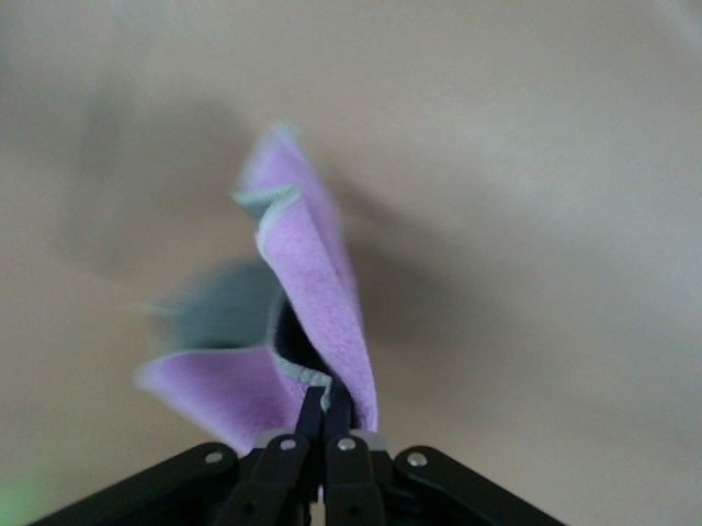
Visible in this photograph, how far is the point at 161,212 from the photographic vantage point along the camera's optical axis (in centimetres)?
38.5

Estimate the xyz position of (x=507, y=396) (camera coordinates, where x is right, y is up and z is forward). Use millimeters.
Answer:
(187, -157, 518)

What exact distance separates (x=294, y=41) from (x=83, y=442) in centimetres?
47.8

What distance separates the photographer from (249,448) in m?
0.24

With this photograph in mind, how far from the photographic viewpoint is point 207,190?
38.1 centimetres

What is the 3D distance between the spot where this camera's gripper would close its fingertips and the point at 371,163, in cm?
27.6

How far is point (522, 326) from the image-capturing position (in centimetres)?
48.0

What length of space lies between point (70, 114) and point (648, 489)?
0.85 meters

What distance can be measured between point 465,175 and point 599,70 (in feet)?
0.48

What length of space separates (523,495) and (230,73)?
637 mm

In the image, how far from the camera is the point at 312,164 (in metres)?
0.38

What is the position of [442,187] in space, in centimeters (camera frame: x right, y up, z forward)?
(8.4, 7.6, 40.6)

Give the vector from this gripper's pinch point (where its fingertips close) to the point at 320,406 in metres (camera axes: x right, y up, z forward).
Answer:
(-0.001, 0.015, -0.018)

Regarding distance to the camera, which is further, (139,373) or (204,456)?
(139,373)

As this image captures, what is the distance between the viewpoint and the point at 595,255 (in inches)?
17.86

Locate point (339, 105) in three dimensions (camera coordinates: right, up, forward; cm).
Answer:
(-1.3, 14.0, 36.6)

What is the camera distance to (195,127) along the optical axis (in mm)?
360

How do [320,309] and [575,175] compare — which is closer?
[320,309]

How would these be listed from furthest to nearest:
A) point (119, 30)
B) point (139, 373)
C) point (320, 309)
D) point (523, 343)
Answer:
point (523, 343) > point (139, 373) > point (119, 30) > point (320, 309)

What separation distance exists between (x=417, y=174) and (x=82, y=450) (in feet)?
1.57

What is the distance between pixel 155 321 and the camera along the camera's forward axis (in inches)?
16.79

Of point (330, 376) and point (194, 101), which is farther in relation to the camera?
point (194, 101)

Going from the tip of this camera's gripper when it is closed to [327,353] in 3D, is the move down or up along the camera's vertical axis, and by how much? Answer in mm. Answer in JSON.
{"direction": "up", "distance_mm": 33}

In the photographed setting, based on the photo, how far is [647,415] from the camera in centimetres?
55.9

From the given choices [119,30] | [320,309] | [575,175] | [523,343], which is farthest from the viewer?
[523,343]

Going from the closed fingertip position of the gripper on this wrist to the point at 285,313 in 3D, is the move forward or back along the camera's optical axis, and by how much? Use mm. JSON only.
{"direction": "forward", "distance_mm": 51}

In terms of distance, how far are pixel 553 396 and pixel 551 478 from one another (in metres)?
0.15
